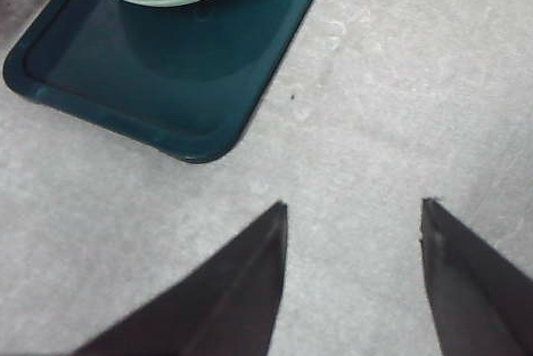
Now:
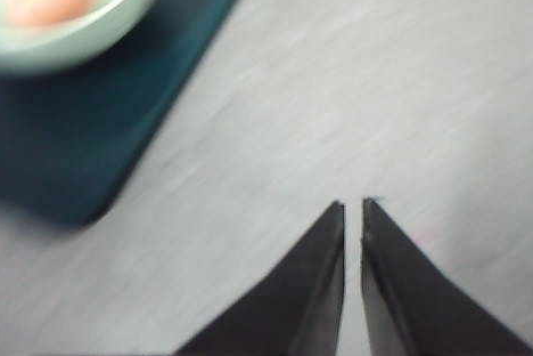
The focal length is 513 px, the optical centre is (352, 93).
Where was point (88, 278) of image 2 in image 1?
[225, 204]
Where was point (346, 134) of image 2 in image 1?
[468, 74]
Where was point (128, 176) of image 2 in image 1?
[255, 109]
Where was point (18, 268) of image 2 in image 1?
[162, 192]
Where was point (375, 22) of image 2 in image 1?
out of view
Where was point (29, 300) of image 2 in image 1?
[173, 222]
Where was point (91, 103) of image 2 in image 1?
[216, 37]
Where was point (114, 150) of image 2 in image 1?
[241, 84]
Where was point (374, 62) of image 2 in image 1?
out of view
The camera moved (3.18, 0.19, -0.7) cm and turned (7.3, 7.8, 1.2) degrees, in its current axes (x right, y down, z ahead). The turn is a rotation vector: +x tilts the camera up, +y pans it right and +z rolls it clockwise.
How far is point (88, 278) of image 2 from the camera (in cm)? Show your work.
In image 1: (225, 204)
Lens distortion: small
Without the rotation = (225, 204) rotated by (-7.3, -7.8, -1.2) degrees = (144, 285)
Disparity in x = 144 - 88 = 56 px
Pixels from centre = 144 - 352 = -208 px
Depth = (focal length * move right - pixels from centre * move ahead) / disparity = (513 * 3.18 - (-208) * (-0.7)) / 56 = (1631.34 - 145.6) / 56 = 1485.74 / 56 = 26.5 cm
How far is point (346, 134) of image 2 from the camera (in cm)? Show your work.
In image 1: (468, 74)
Lens distortion: small
Without the rotation = (468, 74) rotated by (-7.3, -7.8, -1.2) degrees = (397, 138)
Disparity in x = 397 - 346 = 51 px
Pixels from centre = 397 - 352 = 45 px
Depth = (focal length * move right - pixels from centre * move ahead) / disparity = (513 * 3.18 - 45 * (-0.7)) / 51 = (1631.34 - (-31.5)) / 51 = 1662.84 / 51 = 32.6 cm
